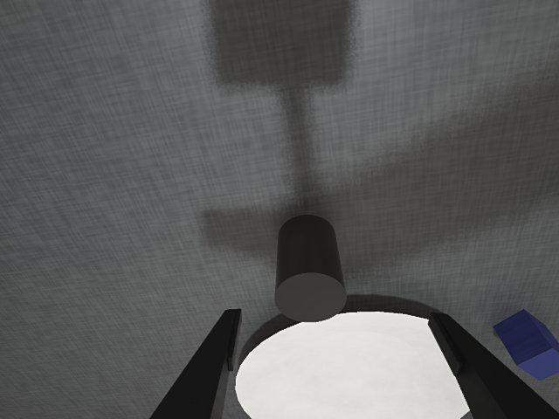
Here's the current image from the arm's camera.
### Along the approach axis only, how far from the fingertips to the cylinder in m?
Approx. 0.047 m.

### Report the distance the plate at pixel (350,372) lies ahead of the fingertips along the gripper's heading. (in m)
0.125 m ahead.

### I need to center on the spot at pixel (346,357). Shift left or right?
Right, I think.

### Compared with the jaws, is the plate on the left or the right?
The plate? right.

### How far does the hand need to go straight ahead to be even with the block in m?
Still 0.090 m.

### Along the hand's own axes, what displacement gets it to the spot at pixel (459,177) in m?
Travel 0.092 m to the right, 0.027 m up and 0.100 m forward.

